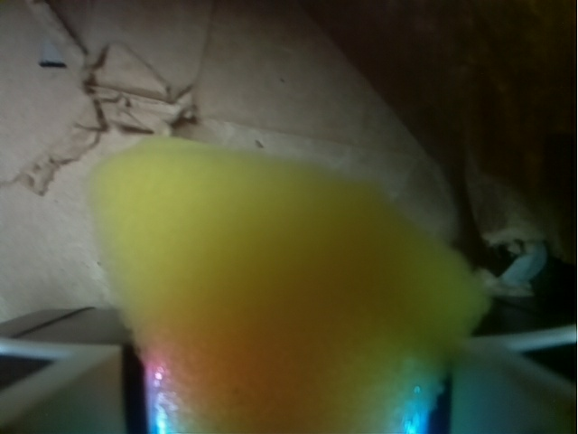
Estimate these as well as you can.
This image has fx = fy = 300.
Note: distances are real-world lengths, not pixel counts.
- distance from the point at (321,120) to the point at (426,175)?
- Approx. 33 millimeters.
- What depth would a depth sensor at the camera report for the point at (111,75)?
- Approx. 69 millimeters.
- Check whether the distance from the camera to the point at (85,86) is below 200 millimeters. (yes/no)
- Yes.
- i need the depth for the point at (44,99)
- Approx. 67 millimeters.
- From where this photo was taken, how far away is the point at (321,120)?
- Approx. 75 millimeters.
